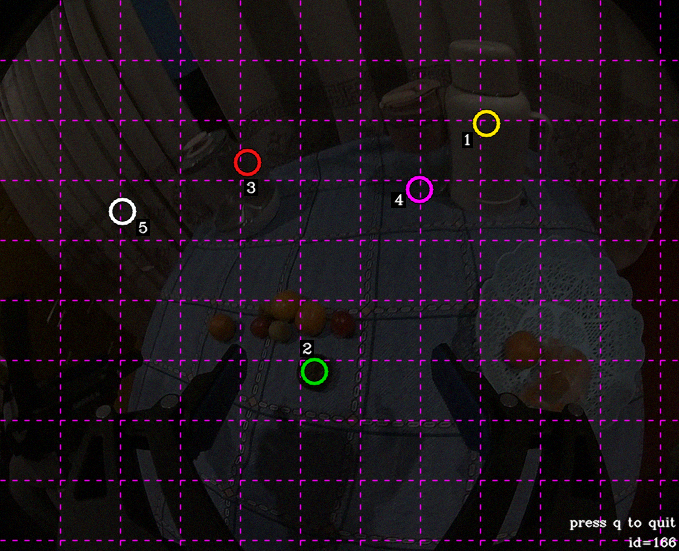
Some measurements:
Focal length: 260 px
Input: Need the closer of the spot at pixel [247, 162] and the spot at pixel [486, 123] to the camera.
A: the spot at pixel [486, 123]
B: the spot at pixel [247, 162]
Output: A
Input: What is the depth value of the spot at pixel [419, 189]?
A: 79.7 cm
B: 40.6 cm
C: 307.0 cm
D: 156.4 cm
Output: B
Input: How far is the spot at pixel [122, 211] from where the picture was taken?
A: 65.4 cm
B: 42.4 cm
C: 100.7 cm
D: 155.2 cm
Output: A
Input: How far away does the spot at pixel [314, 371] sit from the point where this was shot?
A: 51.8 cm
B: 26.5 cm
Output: B
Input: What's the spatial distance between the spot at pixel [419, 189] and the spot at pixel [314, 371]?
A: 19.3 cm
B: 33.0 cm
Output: B
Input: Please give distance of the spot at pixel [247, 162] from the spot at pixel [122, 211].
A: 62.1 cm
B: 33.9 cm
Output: A
